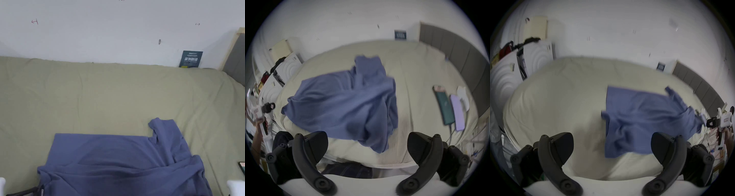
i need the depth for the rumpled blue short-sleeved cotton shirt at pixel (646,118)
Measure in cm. Its depth is about 26.5 centimetres.
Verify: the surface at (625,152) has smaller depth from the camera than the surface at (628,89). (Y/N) Y
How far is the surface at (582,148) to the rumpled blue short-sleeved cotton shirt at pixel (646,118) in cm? approx 25.2 centimetres
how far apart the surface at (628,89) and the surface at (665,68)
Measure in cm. About 128.1 centimetres apart.
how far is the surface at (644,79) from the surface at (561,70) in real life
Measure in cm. It comes to 68.7 centimetres.
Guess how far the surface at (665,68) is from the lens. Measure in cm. 107.7 centimetres, roughly.
